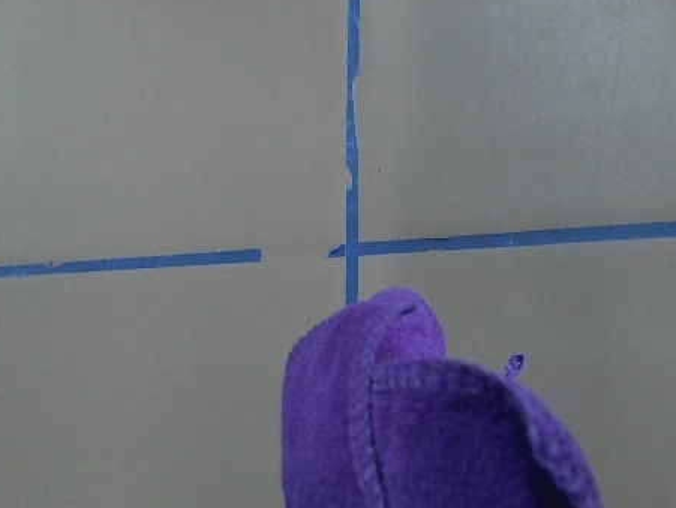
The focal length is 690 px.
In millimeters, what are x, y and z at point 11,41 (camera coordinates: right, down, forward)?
(-296, -193, 647)

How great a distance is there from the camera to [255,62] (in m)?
0.556

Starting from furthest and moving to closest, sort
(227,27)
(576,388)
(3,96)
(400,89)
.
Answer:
(3,96), (227,27), (400,89), (576,388)

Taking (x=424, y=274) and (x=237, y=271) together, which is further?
(x=237, y=271)

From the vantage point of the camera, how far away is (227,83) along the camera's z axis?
0.562 meters

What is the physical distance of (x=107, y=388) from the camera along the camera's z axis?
0.554 metres

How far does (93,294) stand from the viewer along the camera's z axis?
0.573 metres

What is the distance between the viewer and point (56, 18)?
633 millimetres

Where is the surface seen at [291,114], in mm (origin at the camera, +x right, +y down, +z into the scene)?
(-35, -107, 537)

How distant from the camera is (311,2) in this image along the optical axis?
1.795 ft

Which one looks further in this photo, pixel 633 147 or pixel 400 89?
pixel 400 89

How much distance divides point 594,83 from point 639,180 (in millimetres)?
74

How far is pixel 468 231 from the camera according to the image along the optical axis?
0.476m

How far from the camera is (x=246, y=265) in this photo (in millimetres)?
529

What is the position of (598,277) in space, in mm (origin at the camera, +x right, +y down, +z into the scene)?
(169, 15, 442)

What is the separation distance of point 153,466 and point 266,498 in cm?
9.6

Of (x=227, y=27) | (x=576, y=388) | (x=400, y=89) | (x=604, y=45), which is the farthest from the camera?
(x=227, y=27)

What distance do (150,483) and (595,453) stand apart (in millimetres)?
325

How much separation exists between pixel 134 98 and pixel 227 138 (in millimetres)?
98

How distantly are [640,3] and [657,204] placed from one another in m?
0.138

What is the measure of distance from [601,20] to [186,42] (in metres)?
0.323

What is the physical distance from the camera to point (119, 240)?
0.572m
